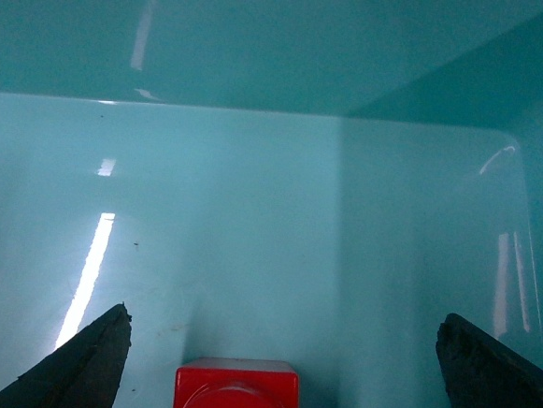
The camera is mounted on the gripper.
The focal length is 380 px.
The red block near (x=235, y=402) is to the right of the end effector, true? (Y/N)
N
